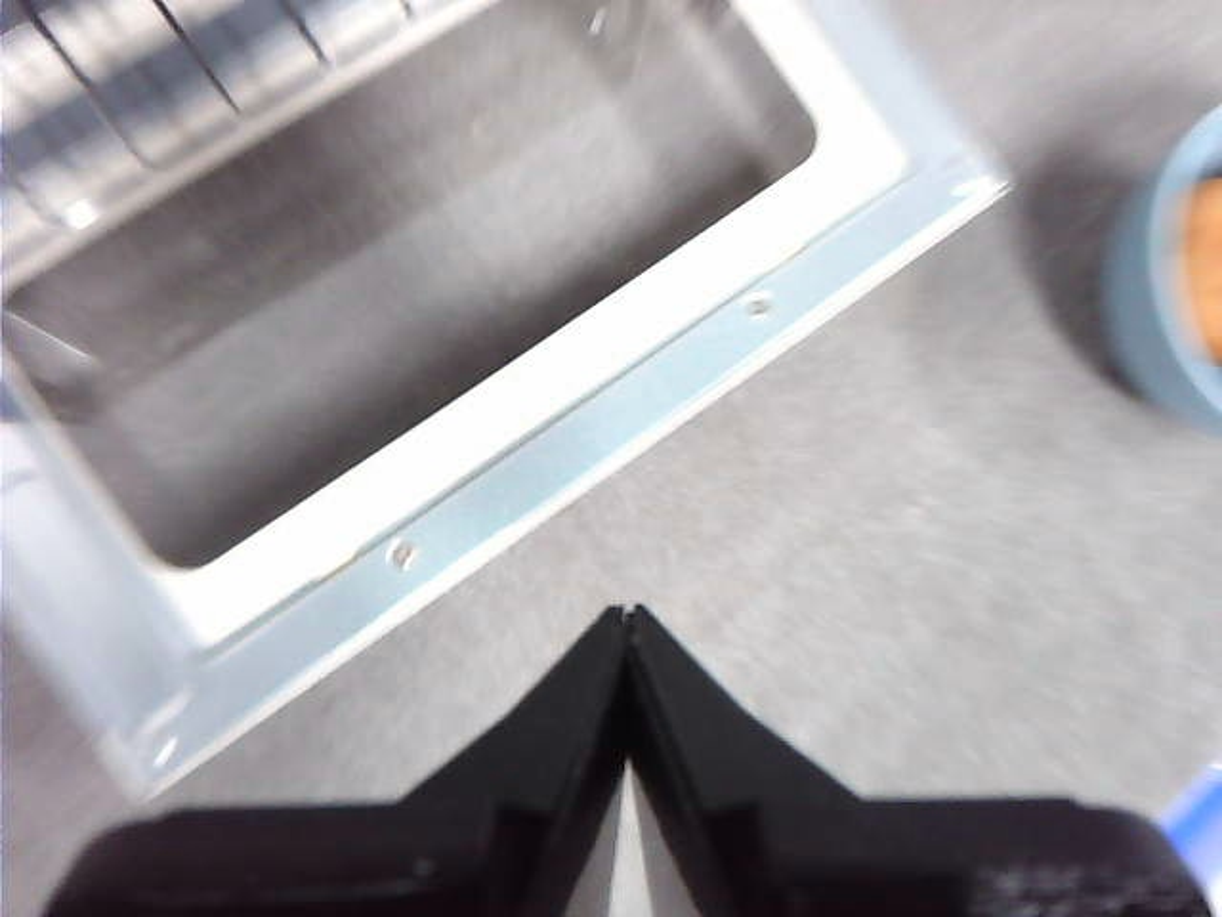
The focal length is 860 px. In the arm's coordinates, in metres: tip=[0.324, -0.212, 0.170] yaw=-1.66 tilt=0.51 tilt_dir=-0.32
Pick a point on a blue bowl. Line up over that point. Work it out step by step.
Blue bowl: pixel (1156, 342)
Where the gripper would land: (567, 621)
Offset right in the image ≈ 0.189 m
Offset up in the image ≈ 0.088 m
Image right, in the arm's axes = (cos(yaw), sin(yaw)) = (cos(-1.66), sin(-1.66)) = (-0.089, -0.996)
Image up, in the arm's axes = (-sin(yaw), cos(yaw)) = (0.996, -0.089)
Move = offset right × image right + offset up × image up = 0.189 × (-0.089, -0.996) + 0.088 × (0.996, -0.089) = (0.071, -0.196) m
Goal = tip + move = (0.324, -0.212) + (0.071, -0.196) = (0.395, -0.408) m
Length of the move = √(0.071² + (-0.196)²) = 0.208 m
Lined up already (within 0.02 m)? 0.208 ≥ 0.02, so no
